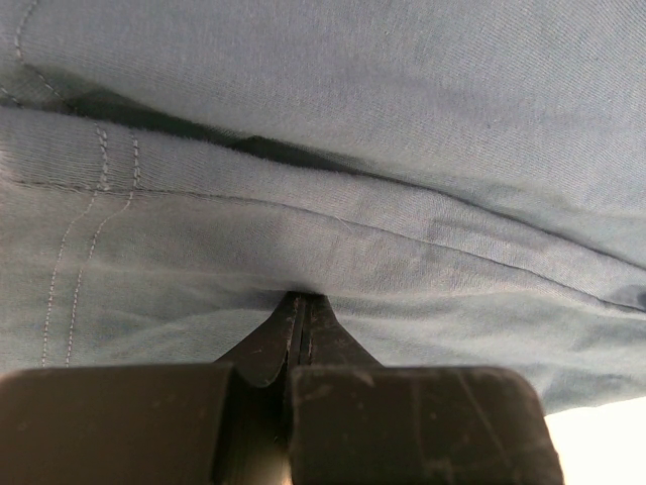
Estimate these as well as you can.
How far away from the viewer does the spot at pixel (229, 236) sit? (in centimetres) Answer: about 11.0 centimetres
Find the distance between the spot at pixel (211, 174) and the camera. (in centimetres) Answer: about 9.9 centimetres
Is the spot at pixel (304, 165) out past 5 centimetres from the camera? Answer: yes
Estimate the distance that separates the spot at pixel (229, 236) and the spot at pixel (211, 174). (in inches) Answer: about 0.7 inches
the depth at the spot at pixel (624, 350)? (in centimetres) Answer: about 22.4 centimetres
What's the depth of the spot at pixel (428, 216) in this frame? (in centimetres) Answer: about 12.8 centimetres
